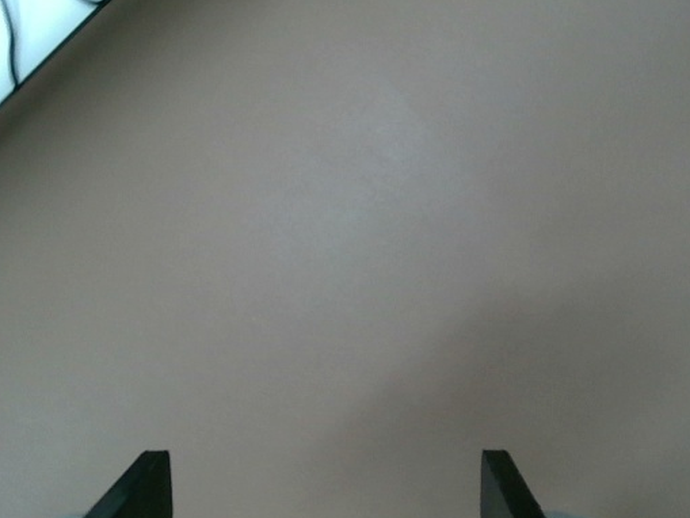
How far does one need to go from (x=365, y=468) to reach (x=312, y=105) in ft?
1.24

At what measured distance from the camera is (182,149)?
550mm

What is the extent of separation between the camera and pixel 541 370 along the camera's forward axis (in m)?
0.52

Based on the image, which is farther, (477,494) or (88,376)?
(88,376)

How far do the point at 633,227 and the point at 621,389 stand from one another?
0.16 m

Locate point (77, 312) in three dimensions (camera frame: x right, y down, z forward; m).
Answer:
(-0.287, 0.058, 0.572)

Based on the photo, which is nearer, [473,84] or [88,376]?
[473,84]

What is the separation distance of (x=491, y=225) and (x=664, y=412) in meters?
0.25

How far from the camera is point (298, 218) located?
53.9cm

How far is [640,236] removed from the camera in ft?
1.64

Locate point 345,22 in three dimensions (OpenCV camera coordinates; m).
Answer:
(0.000, -0.237, 0.525)

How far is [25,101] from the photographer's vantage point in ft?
1.87

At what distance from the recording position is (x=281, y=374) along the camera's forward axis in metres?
0.55

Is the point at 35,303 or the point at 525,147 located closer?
the point at 525,147

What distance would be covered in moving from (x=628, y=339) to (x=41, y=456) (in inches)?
24.94

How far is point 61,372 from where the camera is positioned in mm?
577

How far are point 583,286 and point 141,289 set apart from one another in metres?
0.45

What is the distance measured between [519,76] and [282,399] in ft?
1.32

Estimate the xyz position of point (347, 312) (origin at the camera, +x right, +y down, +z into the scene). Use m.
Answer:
(0.003, 0.055, 0.537)

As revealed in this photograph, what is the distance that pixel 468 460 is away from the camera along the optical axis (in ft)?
1.73

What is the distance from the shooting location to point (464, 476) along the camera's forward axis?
1.738ft
